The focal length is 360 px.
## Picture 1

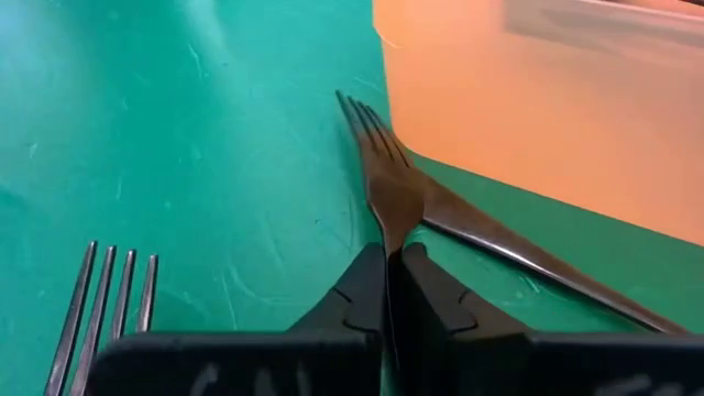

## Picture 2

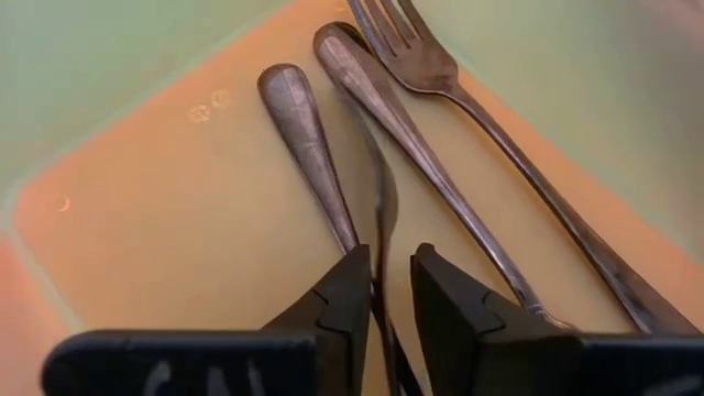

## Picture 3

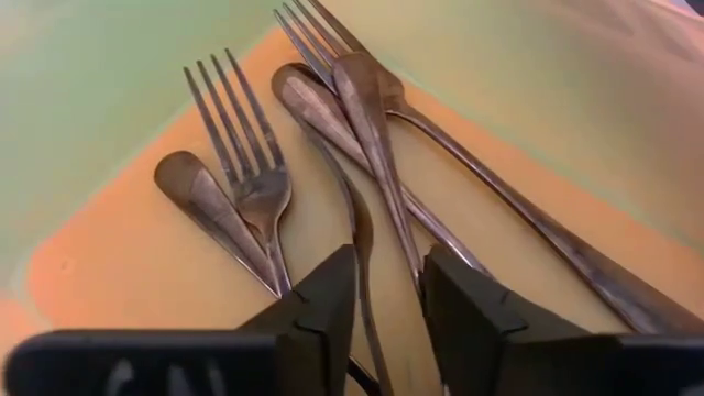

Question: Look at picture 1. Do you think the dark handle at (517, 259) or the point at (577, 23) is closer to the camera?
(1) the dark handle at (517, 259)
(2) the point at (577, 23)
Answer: 1

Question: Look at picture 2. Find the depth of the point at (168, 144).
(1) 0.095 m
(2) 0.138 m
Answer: 2

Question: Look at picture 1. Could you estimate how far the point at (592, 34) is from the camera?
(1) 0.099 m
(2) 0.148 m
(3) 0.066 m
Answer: 2

